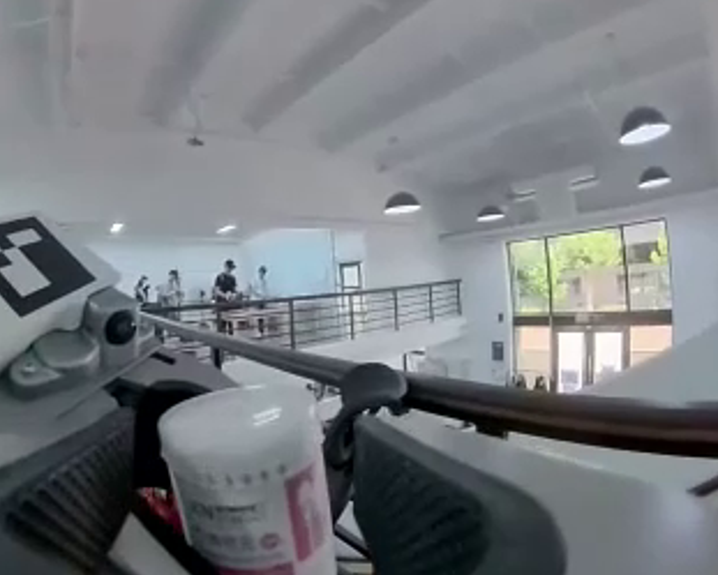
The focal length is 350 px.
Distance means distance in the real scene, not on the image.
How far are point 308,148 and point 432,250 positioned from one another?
288.9 centimetres

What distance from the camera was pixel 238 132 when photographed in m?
4.698

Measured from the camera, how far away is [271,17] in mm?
2660

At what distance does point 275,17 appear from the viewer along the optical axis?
2679mm

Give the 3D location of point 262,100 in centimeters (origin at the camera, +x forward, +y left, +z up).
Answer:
(421.8, 120.2, 255.2)

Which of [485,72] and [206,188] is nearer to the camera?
[485,72]

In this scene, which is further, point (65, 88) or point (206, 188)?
point (206, 188)

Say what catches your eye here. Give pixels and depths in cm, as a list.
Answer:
- cotton swab container [238, 506]: 9.4 cm

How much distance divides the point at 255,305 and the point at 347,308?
1.545m

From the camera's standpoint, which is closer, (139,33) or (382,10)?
(139,33)

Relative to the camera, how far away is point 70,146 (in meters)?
3.168

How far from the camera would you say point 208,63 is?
2761 millimetres

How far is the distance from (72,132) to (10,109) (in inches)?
34.33

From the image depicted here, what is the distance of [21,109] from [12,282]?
15.687 feet

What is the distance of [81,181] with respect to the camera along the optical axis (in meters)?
3.354

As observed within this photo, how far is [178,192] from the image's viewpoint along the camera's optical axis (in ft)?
14.044

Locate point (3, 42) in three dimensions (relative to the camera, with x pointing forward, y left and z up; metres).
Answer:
(1.526, 2.934, 2.155)

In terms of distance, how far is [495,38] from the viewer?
3.476m
